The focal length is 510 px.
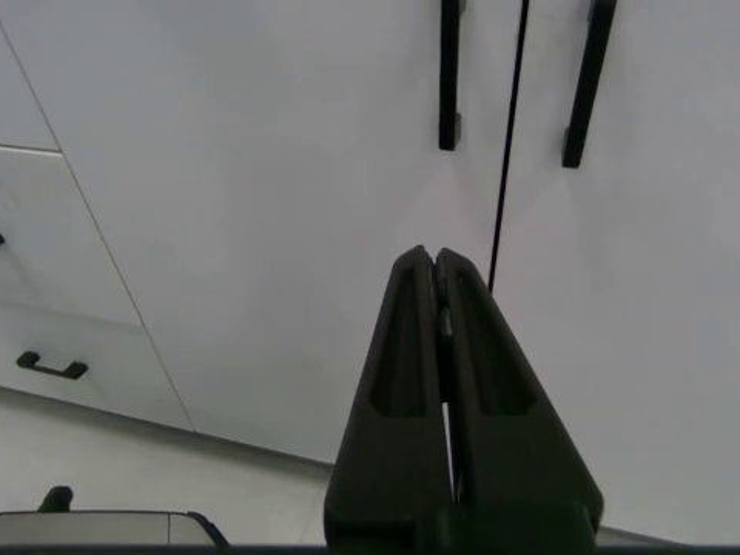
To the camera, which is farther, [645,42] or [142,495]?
[142,495]

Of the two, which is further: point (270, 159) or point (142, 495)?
point (142, 495)

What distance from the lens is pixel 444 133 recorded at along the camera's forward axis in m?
0.298

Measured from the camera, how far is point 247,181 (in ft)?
1.347

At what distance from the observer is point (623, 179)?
0.295 meters

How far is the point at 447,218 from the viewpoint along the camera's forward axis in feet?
1.177

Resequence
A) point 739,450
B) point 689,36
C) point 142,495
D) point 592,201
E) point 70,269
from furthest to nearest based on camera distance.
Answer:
point 142,495
point 70,269
point 739,450
point 592,201
point 689,36

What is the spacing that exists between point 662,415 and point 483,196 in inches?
9.84

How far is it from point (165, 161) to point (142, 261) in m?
0.137

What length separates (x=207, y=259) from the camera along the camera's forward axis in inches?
19.06

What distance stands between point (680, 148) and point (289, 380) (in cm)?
44.0

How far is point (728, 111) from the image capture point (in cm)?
25.4

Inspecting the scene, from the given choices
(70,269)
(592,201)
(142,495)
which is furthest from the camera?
(142,495)

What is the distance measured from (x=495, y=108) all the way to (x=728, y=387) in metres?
0.281

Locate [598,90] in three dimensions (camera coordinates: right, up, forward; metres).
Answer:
(0.126, 0.103, 0.268)

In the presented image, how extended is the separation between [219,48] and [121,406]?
1.930ft

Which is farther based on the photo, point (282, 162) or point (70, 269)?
point (70, 269)

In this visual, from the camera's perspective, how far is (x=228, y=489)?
770 millimetres

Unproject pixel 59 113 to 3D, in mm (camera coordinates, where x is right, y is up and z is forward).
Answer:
(-257, 136, 430)

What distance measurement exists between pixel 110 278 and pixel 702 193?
1.804 feet

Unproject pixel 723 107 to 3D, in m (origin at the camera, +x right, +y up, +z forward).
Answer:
(0.187, 0.090, 0.254)

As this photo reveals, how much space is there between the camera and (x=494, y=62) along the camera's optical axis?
11.00 inches

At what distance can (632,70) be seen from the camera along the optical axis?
25.7 centimetres
